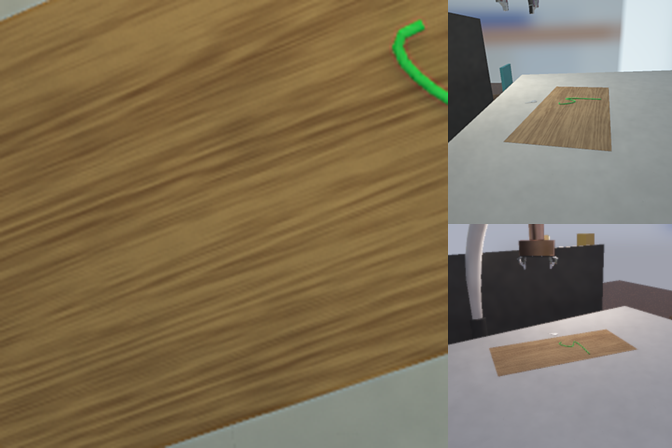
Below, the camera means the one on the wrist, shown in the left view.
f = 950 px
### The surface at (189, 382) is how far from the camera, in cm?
46.7 cm

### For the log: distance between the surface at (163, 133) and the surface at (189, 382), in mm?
134 mm

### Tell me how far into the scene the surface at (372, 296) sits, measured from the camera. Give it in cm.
44.0 cm

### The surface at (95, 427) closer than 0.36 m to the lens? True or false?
false

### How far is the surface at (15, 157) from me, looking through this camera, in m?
0.405 m

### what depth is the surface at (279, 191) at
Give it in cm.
41.2 cm

